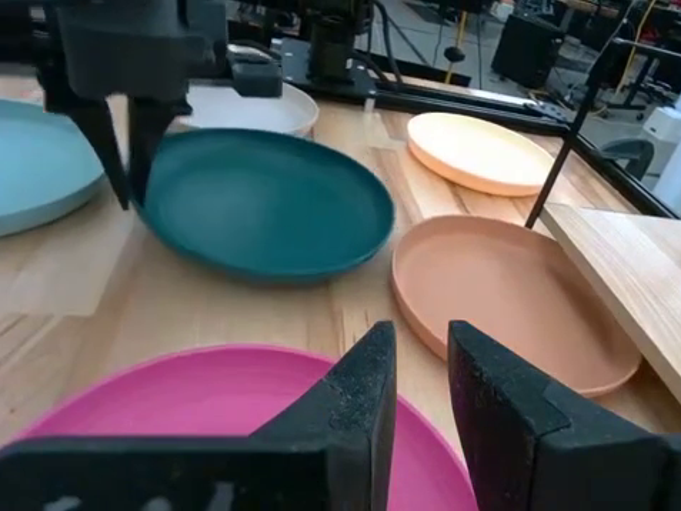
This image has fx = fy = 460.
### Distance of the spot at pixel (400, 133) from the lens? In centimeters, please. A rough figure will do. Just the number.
57

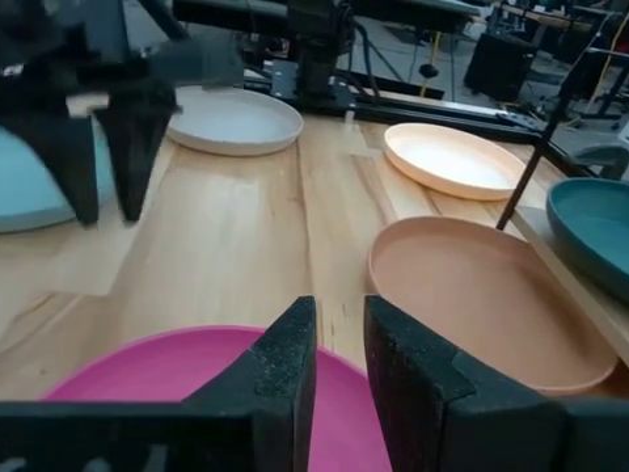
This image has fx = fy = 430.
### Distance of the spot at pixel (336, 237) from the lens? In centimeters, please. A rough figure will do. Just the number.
37

